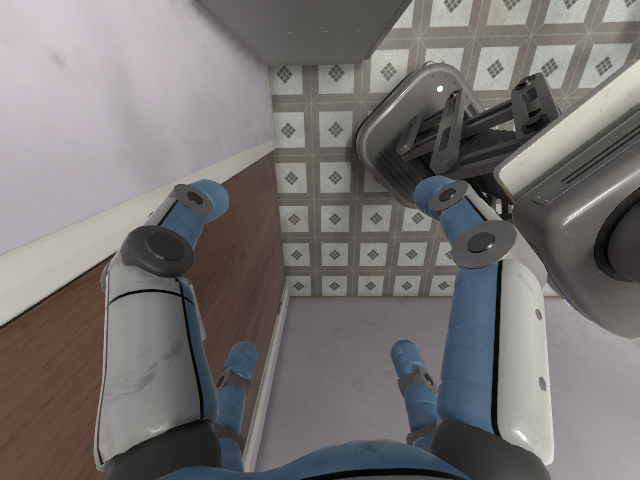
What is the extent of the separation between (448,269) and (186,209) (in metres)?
1.686

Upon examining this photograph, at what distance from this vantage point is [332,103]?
3.810ft

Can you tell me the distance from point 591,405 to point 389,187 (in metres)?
1.185

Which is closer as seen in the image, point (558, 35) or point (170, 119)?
point (170, 119)

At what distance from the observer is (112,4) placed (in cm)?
29.3

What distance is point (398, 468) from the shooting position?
0.087 ft

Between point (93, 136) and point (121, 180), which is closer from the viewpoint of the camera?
point (93, 136)

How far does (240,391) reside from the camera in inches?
4.70

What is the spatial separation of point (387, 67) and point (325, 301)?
1.272 meters

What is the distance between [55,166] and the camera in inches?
9.06

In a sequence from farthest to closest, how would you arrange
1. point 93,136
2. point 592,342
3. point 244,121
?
1. point 592,342
2. point 244,121
3. point 93,136

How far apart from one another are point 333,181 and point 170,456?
1.328 meters

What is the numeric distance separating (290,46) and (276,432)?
52.71 inches

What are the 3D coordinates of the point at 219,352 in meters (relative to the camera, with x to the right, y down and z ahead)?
(-0.244, 0.273, 0.614)

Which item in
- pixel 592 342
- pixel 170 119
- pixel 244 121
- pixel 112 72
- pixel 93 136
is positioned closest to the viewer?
pixel 93 136

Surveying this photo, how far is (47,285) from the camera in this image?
225mm

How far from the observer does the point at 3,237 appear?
193 millimetres

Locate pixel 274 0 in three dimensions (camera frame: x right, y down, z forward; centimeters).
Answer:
(-8.7, -45.8, 48.4)

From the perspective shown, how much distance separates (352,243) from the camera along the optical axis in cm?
147.4

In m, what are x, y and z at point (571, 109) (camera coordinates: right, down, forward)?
(0.321, -0.166, 0.323)

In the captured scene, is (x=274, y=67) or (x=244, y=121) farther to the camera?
(x=274, y=67)

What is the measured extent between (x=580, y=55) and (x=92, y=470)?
1.869 meters

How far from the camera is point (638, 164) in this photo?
266mm
